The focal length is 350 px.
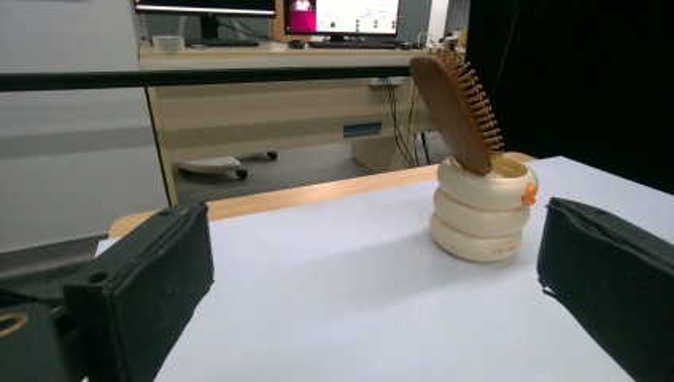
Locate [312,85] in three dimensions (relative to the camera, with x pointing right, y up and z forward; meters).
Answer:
(-0.110, 0.457, 1.488)

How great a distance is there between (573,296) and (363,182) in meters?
0.53

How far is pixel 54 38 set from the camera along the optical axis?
1071 mm

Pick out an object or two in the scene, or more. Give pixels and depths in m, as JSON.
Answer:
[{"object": "holder", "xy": [479, 215], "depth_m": 0.351}, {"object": "hairbrush", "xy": [457, 112], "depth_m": 0.300}]

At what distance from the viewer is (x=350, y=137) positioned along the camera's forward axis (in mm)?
1696

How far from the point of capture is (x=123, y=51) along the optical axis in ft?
3.78

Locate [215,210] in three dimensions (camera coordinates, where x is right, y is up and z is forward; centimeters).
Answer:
(-17.9, -2.9, 50.4)

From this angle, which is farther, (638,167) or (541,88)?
(541,88)

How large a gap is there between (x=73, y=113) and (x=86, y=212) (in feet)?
1.24

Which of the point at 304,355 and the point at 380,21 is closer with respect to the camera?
the point at 304,355

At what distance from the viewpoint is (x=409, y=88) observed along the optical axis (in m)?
1.68

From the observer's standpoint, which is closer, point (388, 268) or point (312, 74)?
point (388, 268)

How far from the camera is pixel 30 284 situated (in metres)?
1.26

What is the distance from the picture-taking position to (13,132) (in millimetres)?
1117

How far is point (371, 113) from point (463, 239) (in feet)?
4.50

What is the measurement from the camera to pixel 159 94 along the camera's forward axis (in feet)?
4.16

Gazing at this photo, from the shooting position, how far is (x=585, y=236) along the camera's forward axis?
0.08 metres

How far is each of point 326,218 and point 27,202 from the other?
1326 mm
